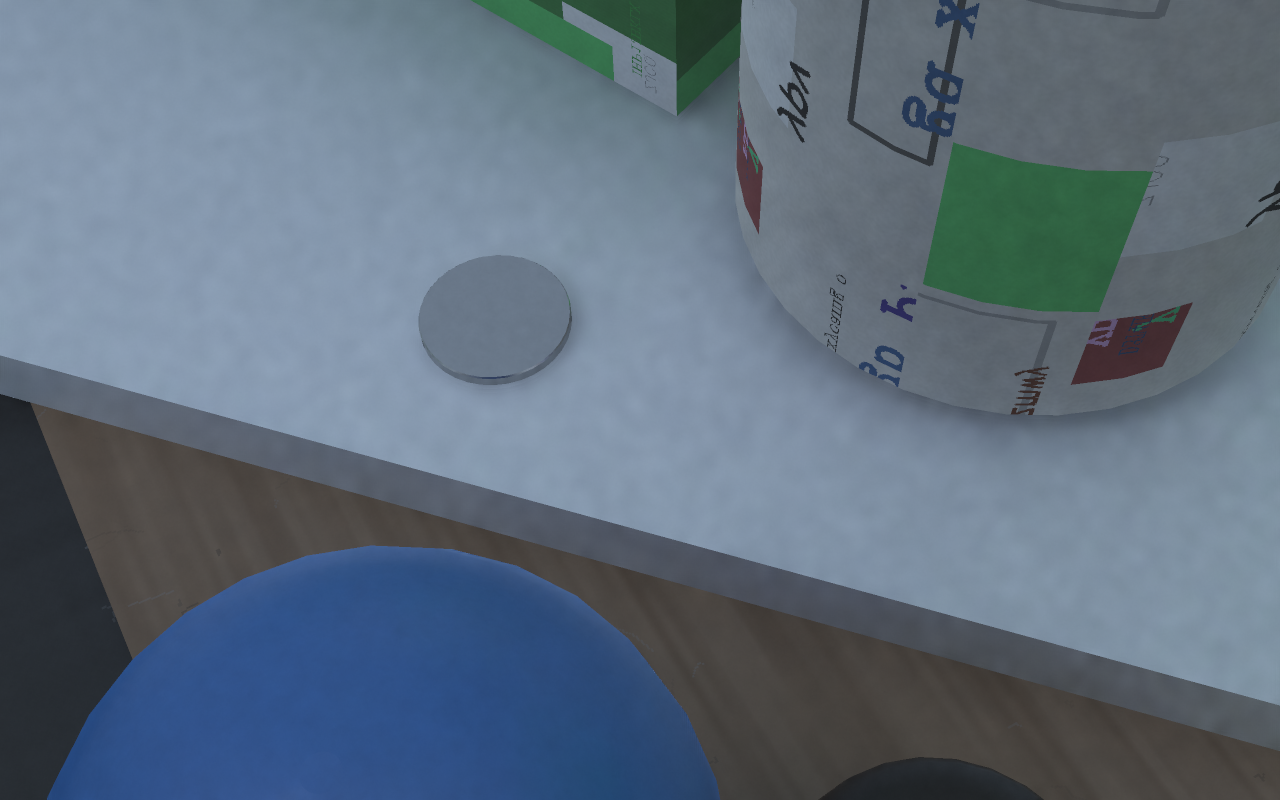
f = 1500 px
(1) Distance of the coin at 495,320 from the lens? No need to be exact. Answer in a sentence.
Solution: I'd estimate 23 cm.
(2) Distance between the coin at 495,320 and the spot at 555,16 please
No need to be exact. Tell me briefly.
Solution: 6 cm
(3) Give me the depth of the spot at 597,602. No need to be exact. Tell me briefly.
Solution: Around 22 cm.
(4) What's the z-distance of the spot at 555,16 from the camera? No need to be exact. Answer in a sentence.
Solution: The spot at 555,16 sits about 25 cm away.
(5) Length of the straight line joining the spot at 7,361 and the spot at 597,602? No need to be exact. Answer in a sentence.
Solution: I'd say 10 cm.
